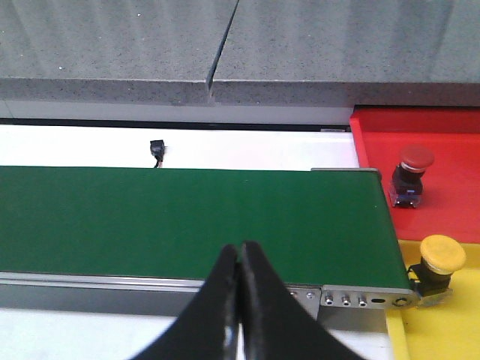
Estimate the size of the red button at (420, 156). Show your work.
Real size ≈ 3.6 cm
Opposite edges: (400, 156), (433, 156)
Size in pixels = 433 − 400 = 33 px
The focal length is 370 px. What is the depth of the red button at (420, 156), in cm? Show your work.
Depth = focal length × real size / size in pixels = 370 × 3.6 / 33 = 40.4 cm
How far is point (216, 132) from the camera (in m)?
0.61
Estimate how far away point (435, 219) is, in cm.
45.4
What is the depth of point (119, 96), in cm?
58.6
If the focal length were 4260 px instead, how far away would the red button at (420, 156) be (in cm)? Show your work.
Depth = focal length × real size / size in pixels = 4260 × 3.6 / 33 = 464.7 cm
